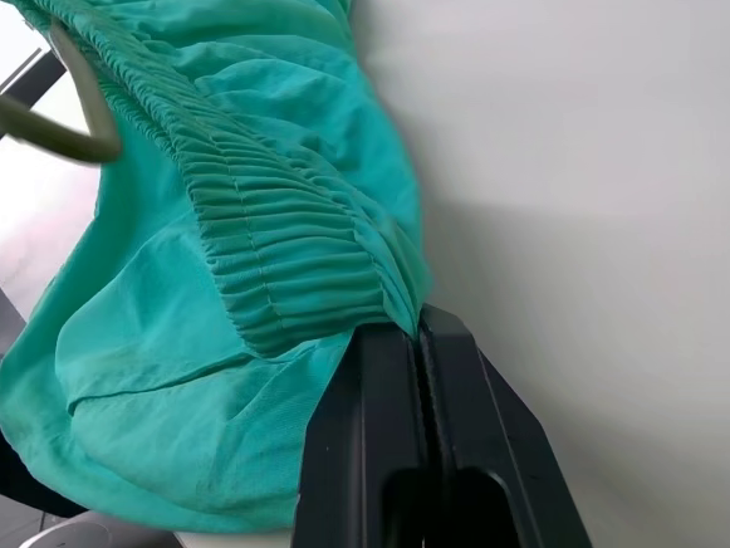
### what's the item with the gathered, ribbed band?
It's a piece of clothing with an elastic waistband, probably shorts or pants.

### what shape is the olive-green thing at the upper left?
bent, like a hook

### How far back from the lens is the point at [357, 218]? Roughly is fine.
10cm

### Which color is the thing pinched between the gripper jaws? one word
Teal

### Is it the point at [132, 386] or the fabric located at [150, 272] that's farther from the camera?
The fabric located at [150, 272]

